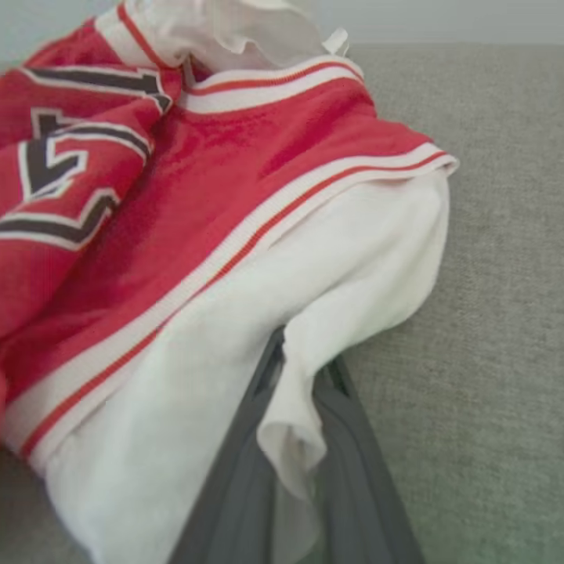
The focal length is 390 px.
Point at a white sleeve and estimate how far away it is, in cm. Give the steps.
Pixel: (339, 280)
Endpoints: (63, 520), (444, 241)
Span in the image = √((444 − 63)² + (520 − 241)²) = 472 px
Real span ≈ 11.5 cm
Depth = focal length × real span ÷ span in the image = 390 × 11.5 ÷ 472 = 9.5 cm
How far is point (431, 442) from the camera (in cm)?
9.1
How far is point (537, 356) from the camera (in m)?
0.099
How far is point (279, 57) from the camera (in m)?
0.166
